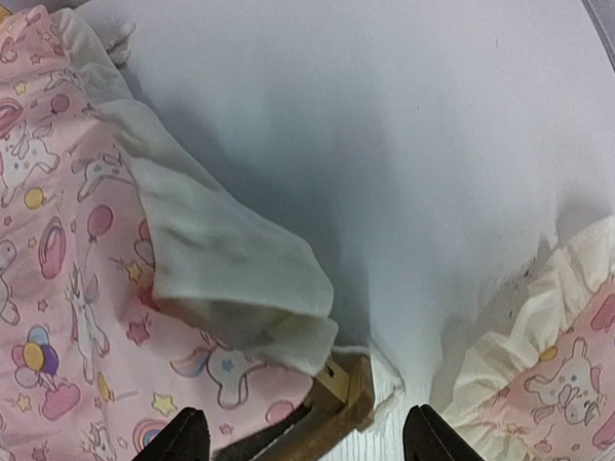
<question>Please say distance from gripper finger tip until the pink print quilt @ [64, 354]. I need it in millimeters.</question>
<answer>Around 143mm to the pink print quilt @ [64, 354].</answer>
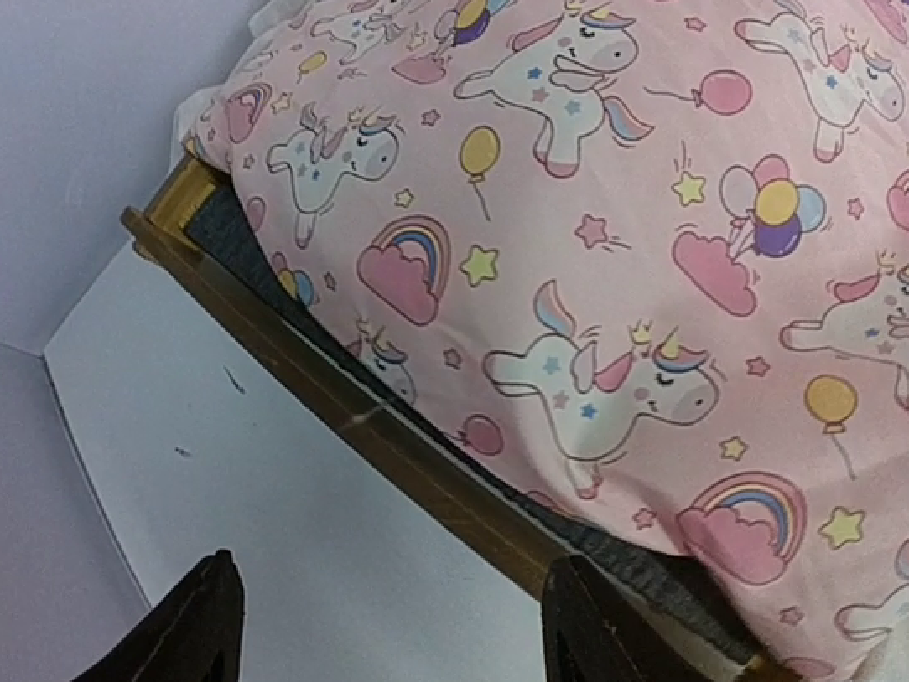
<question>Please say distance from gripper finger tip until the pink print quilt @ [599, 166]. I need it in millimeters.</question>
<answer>Around 121mm to the pink print quilt @ [599, 166].</answer>
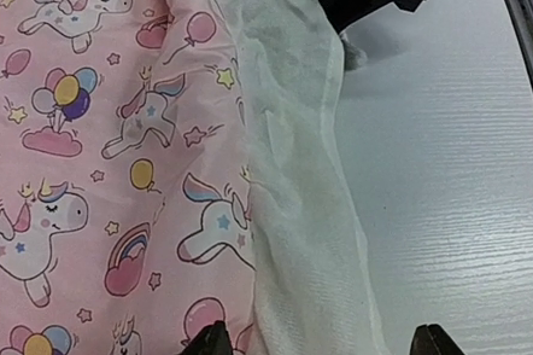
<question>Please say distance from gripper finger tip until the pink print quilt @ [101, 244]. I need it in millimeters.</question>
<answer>Around 117mm to the pink print quilt @ [101, 244].</answer>
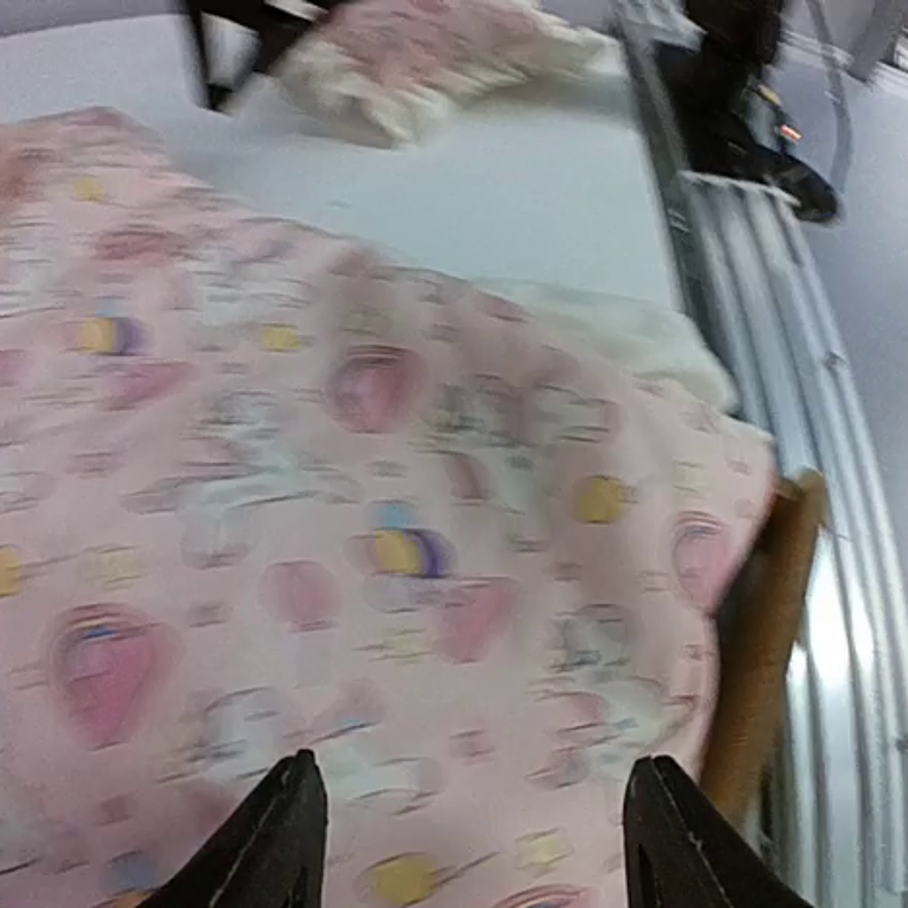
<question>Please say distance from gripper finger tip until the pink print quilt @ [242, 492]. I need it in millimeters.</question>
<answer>Around 136mm to the pink print quilt @ [242, 492].</answer>
